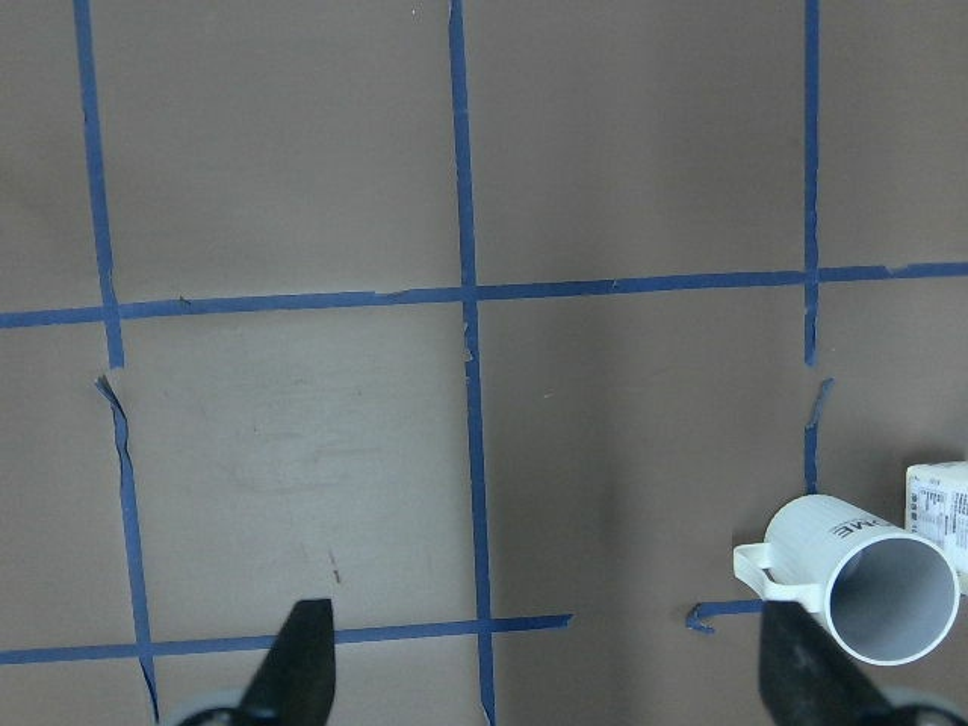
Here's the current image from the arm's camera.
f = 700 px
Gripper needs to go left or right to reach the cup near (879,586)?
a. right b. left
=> a
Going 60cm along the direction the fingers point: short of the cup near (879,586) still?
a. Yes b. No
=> b
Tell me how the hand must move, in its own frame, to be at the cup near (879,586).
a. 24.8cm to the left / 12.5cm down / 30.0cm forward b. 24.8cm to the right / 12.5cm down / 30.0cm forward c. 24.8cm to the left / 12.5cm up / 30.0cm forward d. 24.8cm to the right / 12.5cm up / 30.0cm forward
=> b
